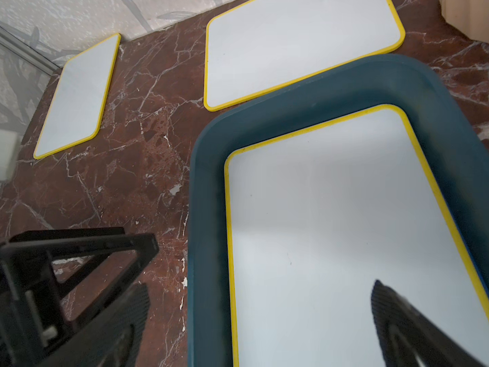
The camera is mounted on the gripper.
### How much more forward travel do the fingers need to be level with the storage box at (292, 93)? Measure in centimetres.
19.6 centimetres

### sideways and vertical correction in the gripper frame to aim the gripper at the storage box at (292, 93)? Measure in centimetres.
Right by 3.6 centimetres / up by 4.1 centimetres

